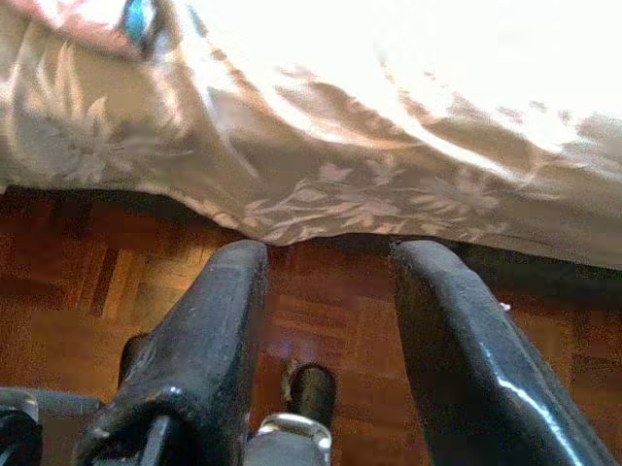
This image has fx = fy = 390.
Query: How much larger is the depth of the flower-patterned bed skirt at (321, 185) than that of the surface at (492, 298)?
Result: 32.1 cm
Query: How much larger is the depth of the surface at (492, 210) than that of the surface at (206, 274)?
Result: 31.6 cm
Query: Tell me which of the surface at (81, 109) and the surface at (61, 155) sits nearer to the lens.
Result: the surface at (81, 109)
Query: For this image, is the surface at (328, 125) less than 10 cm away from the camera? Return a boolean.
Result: false
